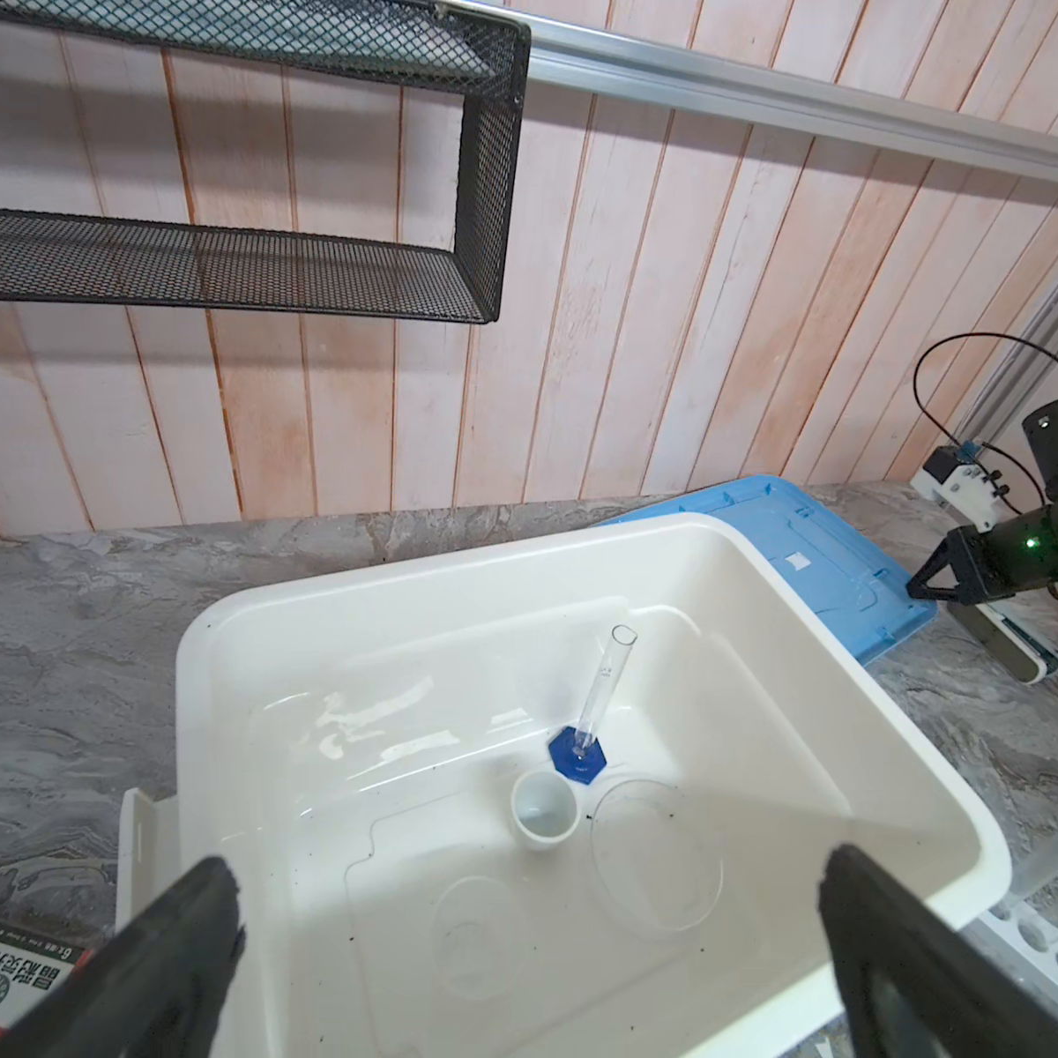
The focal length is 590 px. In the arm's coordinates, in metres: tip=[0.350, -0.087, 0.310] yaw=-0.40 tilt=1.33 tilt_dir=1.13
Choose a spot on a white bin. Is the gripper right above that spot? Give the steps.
White bin: pixel (431, 569)
Spot straight below the gripper: below the picture
Gap right in the picture ≈ -0.030 m
Gap up in the picture ≈ 0.199 m
Picture right, in the arm's axes = (cos(yaw), sin(yaw)) = (cos(-0.40), sin(-0.40)) = (0.921, -0.389)
Picture up, in the arm's axes = (-sin(yaw), cos(yaw)) = (0.389, 0.921)
Move = gap right × picture right + gap up × picture up = -0.030 × (0.921, -0.389) + 0.199 × (0.389, 0.921) = (0.050, 0.195) m
New position = tip + move = (0.350, -0.087) + (0.050, 0.195) = (0.400, 0.108) m
Length of the move = √(0.050² + 0.195²) = 0.201 m
Lined up (within 0.02 m)? 0.201 ≥ 0.02, so no
